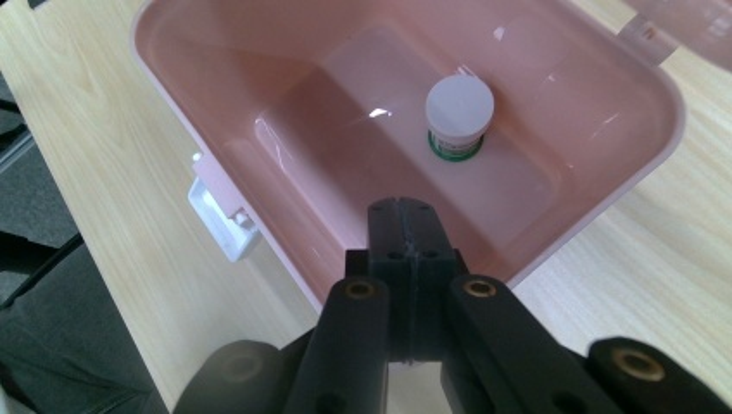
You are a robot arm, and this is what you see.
Input: Tell me the distance from the viewpoint to point (63, 230). A rough figure will do.
Output: Looks like 106 centimeters.
Input: If you stretched a string from point (168, 128) straight to the jar @ (460, 118), how long would it be? A rough figure will do.
Output: 25 centimeters
Input: Please tell me the depth of the jar @ (460, 118) as seen from the camera. A rough figure will do.
Output: It's about 22 centimeters away.
Input: Depth reading at point (168, 128)? A rough figure will do.
Output: Around 32 centimeters.
Input: Which is the more faraway one, point (466, 283) or point (437, 88)?
Output: Point (437, 88) is farther.
Input: So how far away from us is point (246, 102) in this picture? A rough figure will do.
Output: 29 centimeters or so.
